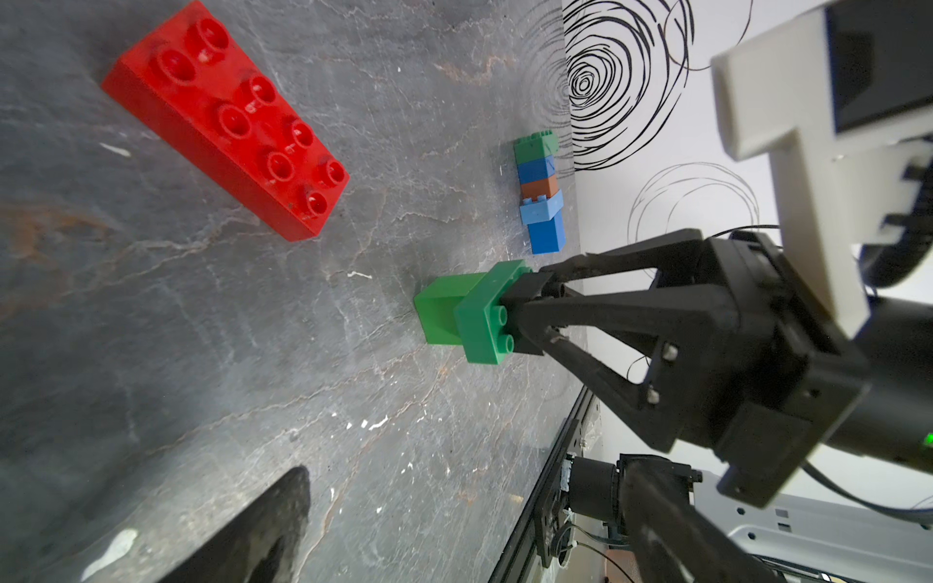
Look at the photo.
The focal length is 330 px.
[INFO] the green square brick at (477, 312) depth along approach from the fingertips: 0.079 metres
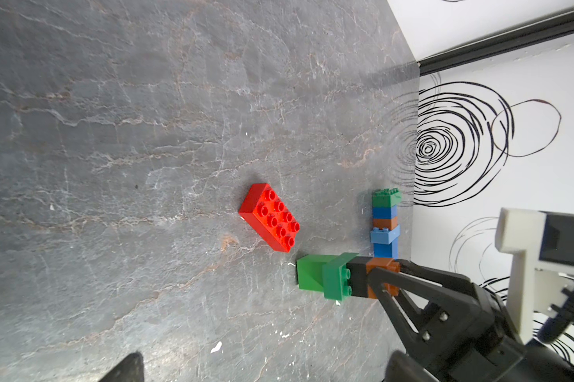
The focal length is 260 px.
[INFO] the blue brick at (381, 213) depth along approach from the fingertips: 0.355 metres
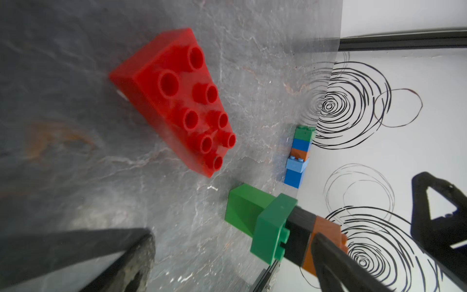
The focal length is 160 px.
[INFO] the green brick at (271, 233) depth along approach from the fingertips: 0.020 metres
